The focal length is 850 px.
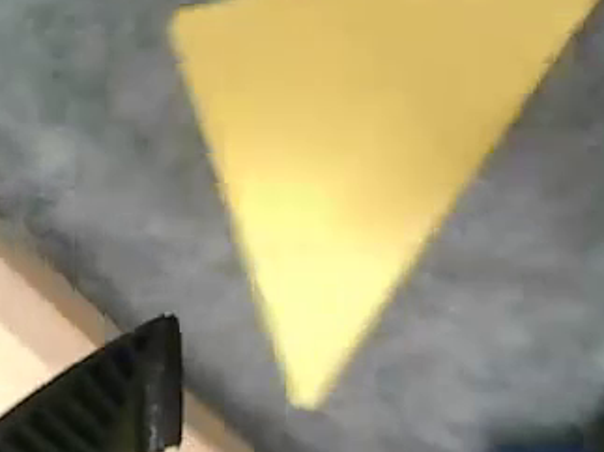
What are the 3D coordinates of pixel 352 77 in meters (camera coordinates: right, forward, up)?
(0.007, 0.122, 0.021)

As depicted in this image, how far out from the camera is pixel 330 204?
0.423ft

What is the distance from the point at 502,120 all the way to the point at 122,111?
0.058 m

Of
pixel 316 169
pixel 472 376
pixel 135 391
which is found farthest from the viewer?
pixel 472 376

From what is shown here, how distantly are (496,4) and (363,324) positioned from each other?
0.170 feet

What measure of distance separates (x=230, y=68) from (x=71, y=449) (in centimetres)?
5.9

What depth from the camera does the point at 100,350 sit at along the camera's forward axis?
110 mm

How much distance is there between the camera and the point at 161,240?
143mm

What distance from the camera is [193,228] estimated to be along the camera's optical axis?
0.466ft

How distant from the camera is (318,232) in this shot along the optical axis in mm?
131

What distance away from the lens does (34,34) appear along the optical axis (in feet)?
0.431

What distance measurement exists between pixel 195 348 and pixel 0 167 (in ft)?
0.153

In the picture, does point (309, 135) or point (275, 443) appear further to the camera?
point (275, 443)

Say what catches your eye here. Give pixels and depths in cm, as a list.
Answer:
- yellow triangle [391, 141]: 12.4 cm

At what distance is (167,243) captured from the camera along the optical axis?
0.144 meters

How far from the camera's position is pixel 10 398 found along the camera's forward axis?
0.157m

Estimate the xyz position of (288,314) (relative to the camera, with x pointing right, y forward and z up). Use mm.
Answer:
(-2, 136, -14)

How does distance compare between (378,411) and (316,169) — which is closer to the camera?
(316,169)
